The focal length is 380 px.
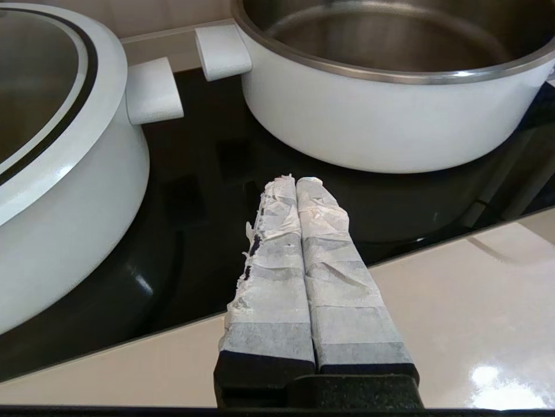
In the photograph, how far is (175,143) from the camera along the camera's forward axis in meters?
0.408

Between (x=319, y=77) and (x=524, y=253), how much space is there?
22.5 centimetres

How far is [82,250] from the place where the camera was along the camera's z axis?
27.3 cm

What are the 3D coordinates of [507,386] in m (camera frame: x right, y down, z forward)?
(0.154, 0.119, 0.253)

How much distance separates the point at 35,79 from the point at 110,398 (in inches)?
11.59

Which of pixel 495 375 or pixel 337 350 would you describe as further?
pixel 495 375

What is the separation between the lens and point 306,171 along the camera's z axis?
14.96 inches

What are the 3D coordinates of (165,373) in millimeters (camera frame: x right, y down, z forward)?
(-79, 116, 259)

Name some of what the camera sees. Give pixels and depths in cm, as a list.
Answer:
- pot (385, 128): 32.8 cm
- black cooktop (194, 190): 36.6 cm

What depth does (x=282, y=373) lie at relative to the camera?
7.2 centimetres

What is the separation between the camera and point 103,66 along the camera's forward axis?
0.966 feet

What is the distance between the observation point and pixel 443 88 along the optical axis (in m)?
0.293

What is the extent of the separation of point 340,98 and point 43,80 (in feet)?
0.898

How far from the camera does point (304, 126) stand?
360 mm

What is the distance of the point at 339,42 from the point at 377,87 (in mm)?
220

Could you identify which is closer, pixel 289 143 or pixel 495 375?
pixel 495 375

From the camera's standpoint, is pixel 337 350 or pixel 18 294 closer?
pixel 337 350

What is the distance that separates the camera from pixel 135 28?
498 mm
